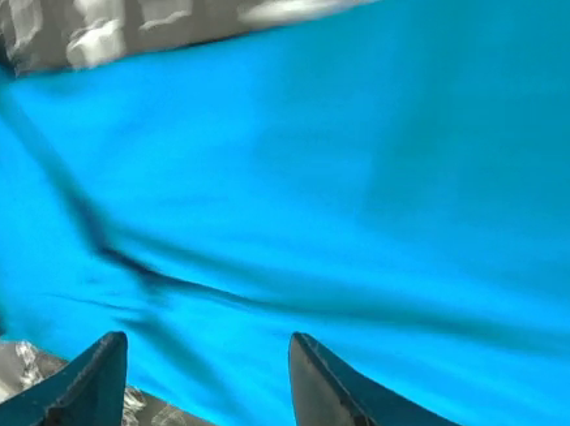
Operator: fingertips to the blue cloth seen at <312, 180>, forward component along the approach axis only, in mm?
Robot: approx. 66 millimeters
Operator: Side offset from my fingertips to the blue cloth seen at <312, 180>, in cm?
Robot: right: 3.8 centimeters
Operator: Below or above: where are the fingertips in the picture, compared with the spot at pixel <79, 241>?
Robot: below
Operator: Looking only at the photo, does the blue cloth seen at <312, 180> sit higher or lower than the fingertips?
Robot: higher
